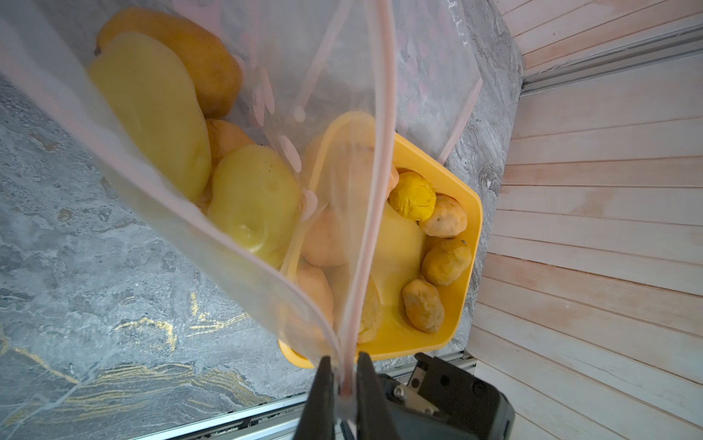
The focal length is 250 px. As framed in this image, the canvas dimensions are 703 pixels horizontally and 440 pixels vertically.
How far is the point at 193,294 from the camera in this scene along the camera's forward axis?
0.776 feet

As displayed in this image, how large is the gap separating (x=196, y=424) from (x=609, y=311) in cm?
73.9

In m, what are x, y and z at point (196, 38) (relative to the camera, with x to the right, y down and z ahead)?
(-0.107, -0.126, 0.177)

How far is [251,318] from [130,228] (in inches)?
5.43

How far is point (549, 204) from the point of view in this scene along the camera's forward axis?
600 mm

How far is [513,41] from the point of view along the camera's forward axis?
0.563 meters

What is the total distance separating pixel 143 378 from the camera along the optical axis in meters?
0.221

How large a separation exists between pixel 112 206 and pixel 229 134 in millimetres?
106

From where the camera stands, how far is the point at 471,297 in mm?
602

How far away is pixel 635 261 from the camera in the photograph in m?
0.486

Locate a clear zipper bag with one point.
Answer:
(335,75)

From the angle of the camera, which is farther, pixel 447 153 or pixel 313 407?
pixel 447 153

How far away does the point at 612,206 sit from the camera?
0.521m

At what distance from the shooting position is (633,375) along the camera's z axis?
1.531 feet

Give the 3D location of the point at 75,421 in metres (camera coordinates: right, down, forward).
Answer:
(-0.217, 0.148, 0.197)

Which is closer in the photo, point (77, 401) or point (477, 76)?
point (77, 401)

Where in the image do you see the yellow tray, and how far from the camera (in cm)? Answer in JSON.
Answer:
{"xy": [466, 274], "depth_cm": 41.9}

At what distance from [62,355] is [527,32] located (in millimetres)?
867
